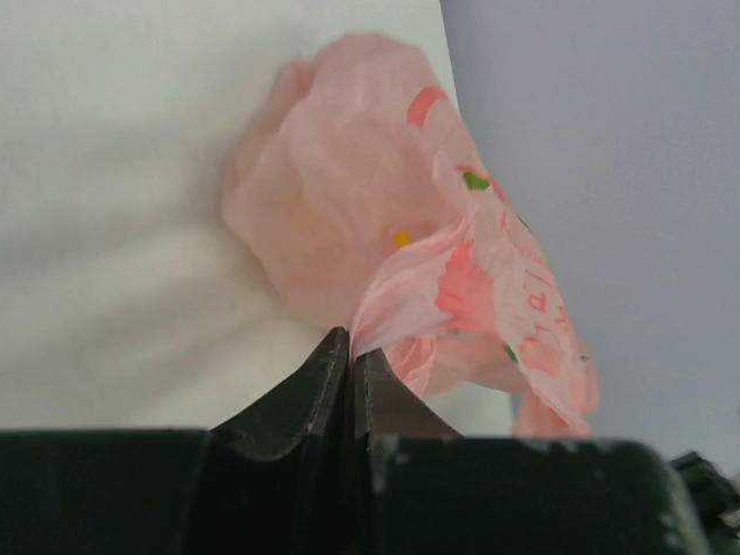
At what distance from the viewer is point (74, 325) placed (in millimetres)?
276

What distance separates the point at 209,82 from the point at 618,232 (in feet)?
1.625

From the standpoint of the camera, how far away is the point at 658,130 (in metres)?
0.556

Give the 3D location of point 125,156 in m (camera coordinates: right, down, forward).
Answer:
(-0.148, -0.073, 0.303)

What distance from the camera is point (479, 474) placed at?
3.1 cm

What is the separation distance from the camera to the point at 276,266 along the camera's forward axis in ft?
1.200

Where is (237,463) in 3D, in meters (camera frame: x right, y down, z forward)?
(-0.011, 0.015, 0.040)

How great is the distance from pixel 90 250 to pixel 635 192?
56.7 cm

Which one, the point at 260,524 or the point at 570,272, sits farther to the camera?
the point at 570,272

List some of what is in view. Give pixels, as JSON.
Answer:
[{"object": "film", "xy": [428, 253]}]

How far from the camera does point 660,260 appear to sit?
23.10 inches

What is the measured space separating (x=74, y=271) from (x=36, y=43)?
0.124 meters

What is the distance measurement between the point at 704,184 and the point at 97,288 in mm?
593

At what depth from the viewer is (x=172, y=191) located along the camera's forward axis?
0.326 metres

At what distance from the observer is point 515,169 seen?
0.664 m

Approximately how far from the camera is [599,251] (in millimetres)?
626

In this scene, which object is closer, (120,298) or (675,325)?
(120,298)

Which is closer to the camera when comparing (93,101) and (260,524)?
(260,524)
